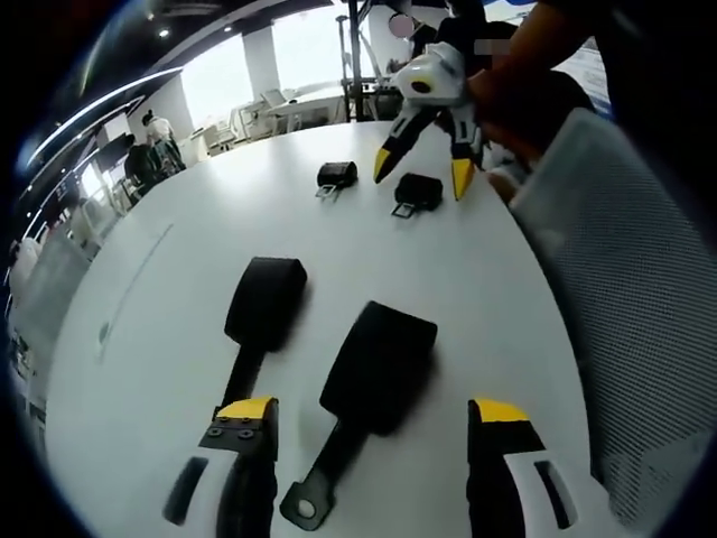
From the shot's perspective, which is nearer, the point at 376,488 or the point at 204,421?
the point at 376,488

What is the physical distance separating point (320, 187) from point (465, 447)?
12.75 inches

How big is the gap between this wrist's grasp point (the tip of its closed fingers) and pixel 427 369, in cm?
4.8

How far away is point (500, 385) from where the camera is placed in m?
0.14

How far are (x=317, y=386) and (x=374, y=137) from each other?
495 mm

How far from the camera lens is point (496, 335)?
157 mm

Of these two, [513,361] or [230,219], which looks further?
[230,219]

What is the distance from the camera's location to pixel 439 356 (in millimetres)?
153

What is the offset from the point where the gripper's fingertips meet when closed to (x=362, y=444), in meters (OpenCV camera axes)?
(-0.009, 0.037, 0.006)

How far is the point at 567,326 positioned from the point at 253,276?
29.0 centimetres

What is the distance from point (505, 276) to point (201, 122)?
16.352ft

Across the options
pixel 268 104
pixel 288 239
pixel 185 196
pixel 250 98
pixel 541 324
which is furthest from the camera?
pixel 250 98

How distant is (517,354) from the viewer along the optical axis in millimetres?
146

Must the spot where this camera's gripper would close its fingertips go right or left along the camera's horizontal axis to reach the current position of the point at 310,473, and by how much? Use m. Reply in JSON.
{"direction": "left", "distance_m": 0.040}

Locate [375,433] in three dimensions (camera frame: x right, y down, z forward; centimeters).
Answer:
(0.3, 8.9, 12.6)

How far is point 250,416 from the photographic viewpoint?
0.08 meters

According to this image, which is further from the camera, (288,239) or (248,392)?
(288,239)

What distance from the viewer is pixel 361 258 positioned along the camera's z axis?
21.6cm

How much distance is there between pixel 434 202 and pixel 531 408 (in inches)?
9.01

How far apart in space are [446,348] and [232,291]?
7.80 inches

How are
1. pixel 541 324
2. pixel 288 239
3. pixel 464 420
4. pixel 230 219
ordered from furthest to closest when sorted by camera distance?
pixel 230 219
pixel 288 239
pixel 541 324
pixel 464 420

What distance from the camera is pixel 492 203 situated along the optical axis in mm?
260

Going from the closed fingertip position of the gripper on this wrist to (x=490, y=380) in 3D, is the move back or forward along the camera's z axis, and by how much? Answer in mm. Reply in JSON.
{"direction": "forward", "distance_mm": 23}

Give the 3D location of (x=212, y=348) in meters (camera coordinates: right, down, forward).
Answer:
(-0.138, 0.053, 0.168)

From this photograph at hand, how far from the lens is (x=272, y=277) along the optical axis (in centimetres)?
17.1

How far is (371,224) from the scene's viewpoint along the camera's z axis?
245 millimetres

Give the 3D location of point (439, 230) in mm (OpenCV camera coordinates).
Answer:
(70, -58, 232)
